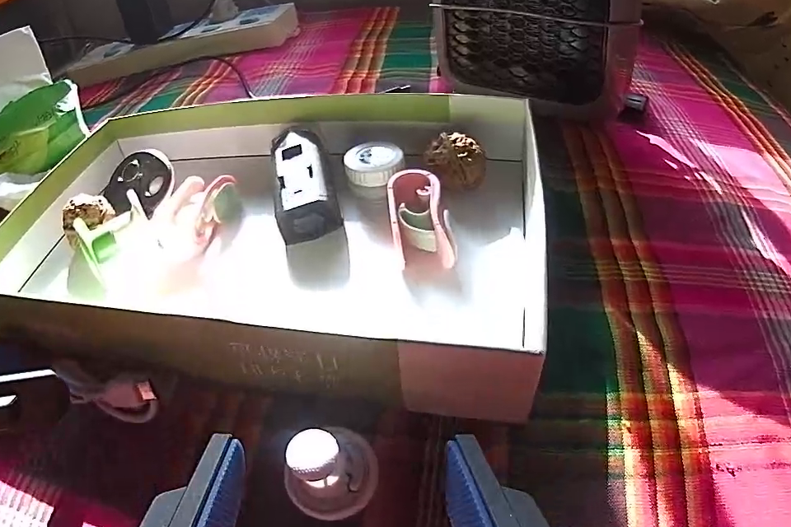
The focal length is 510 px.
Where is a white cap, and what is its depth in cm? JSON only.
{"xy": [372, 162], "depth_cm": 21.1}
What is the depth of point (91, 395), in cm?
17.0
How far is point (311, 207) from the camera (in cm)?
20.0
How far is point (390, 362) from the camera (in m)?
0.133
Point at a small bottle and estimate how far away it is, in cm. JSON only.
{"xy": [330, 474], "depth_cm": 11.6}
